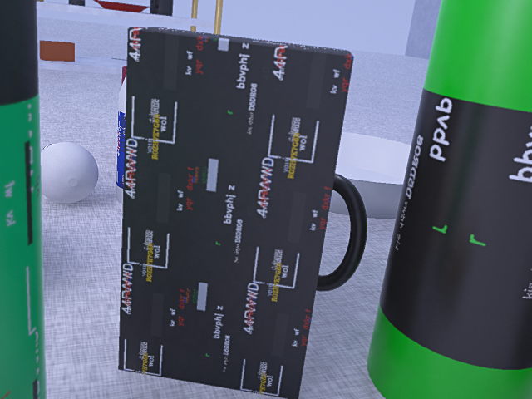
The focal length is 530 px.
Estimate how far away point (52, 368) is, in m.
0.264
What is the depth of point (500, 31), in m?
0.203
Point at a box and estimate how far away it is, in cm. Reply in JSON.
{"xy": [225, 204], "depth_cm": 23.4}
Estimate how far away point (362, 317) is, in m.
0.346
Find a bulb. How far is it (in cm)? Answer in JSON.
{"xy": [67, 172], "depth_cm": 44.8}
